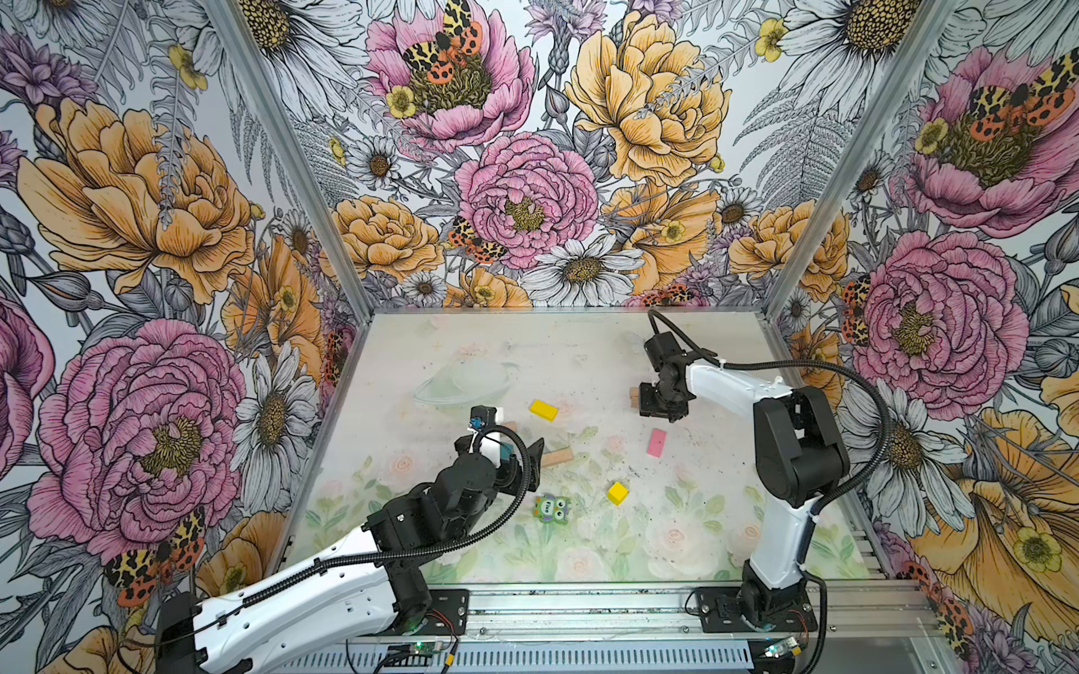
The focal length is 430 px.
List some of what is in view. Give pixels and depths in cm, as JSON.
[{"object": "aluminium rail", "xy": [496, 611], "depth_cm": 76.9}, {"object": "pink rectangular block", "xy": [656, 445], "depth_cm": 96.4}, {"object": "green owl toy", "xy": [548, 508], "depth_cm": 86.0}, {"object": "yellow cube block", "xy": [618, 492], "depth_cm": 87.6}, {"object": "yellow rectangular block", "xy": [538, 407], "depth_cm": 102.7}]
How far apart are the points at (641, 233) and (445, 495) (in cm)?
81.9
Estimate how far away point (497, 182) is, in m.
0.98
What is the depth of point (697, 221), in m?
1.04
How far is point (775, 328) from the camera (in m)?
1.26
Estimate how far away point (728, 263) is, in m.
1.16
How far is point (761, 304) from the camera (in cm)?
127.3
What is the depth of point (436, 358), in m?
1.13
